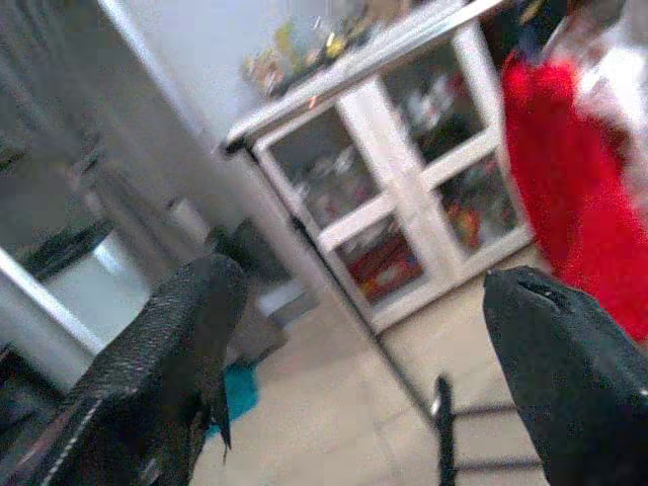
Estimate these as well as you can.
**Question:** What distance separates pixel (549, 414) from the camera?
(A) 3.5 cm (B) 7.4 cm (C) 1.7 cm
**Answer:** (B)

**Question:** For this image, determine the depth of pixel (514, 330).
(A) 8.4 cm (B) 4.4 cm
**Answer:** (A)

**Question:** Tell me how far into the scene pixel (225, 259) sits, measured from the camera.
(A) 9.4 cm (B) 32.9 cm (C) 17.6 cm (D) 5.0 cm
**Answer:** (A)

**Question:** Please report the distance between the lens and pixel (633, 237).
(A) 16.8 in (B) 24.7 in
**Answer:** (A)

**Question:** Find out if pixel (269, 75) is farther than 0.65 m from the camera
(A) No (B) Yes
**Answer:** (B)

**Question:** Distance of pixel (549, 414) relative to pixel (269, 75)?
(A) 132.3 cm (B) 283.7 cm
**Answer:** (A)

